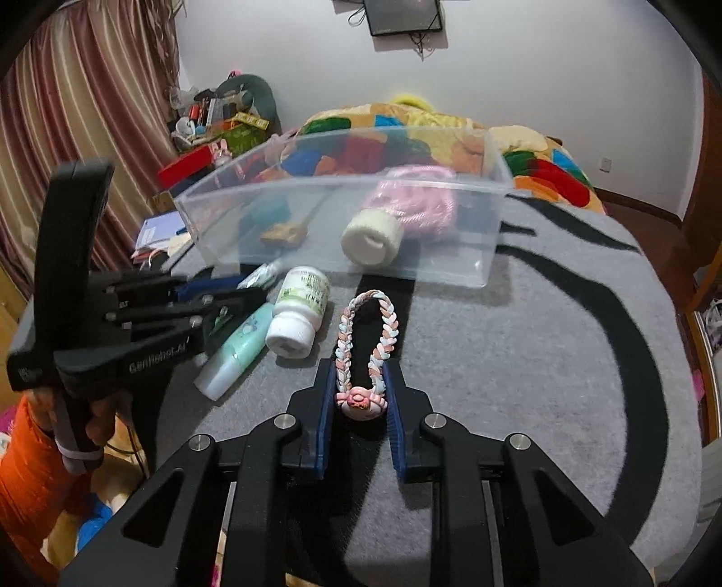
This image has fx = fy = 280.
> Work out how far the patchwork quilt @ <533, 158> is from the camera's viewpoint.
Options: 93.5 cm | 51.4 cm
51.4 cm
> Is point <224, 96> nearer than 90 cm to the camera or not?
Options: Yes | No
No
> From this vantage point, how far off is point <333, 279>?
Options: 66.4 cm | 36.3 cm | 19.9 cm | 121.5 cm
19.9 cm
> How far off is the patchwork quilt @ <533, 158> from point <366, 530>?
Options: 75.3 cm | 152.4 cm | 37.2 cm | 308.6 cm
75.3 cm
> From where this photo was taken, how far away is point <378, 375>?
Options: 6.0 cm | 48.1 cm | 24.1 cm | 12.1 cm
12.1 cm
> What's the depth of point <327, 235> in this frame?
Options: 18.3 cm | 3.8 cm | 8.4 cm
18.3 cm
> How far back from the lens is point <366, 530>?
Options: 8.3 cm | 16.1 cm
8.3 cm
> Which is at less depth: point <538, 123> or point <304, 284>?
Options: point <538, 123> | point <304, 284>
point <304, 284>
